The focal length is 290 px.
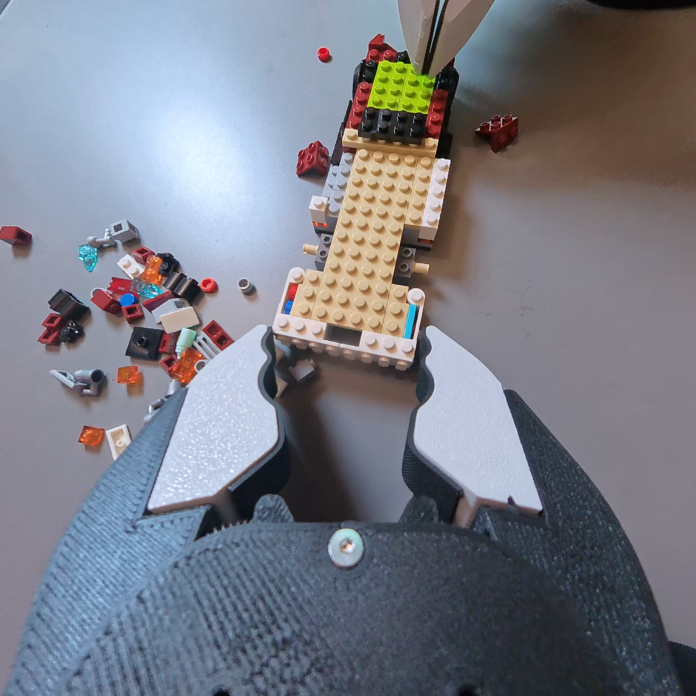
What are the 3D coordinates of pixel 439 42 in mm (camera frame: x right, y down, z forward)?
(43, -141, 135)

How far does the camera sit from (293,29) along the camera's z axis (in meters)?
0.21

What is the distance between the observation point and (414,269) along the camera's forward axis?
0.473 ft

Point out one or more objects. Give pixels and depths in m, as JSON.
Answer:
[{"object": "grey table", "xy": [150, 113], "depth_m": 0.196}, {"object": "brick model", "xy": [380, 241], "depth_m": 0.139}]

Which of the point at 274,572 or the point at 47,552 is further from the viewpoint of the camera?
the point at 47,552

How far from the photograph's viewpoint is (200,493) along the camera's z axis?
0.06 m

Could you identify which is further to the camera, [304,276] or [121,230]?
[121,230]

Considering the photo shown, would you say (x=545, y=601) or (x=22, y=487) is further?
(x=22, y=487)

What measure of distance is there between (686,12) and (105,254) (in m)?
0.39

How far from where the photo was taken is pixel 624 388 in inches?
5.26

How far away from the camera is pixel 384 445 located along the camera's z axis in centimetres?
13.5

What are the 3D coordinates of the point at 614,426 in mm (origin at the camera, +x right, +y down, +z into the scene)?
(118, 35, 130)

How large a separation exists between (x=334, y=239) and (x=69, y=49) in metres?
0.27

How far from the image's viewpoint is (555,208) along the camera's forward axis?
158 millimetres

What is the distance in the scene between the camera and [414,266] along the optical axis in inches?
5.66

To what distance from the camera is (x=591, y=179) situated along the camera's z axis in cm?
16.1

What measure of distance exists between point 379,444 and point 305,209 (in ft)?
0.45

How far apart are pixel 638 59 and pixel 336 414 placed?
0.915ft
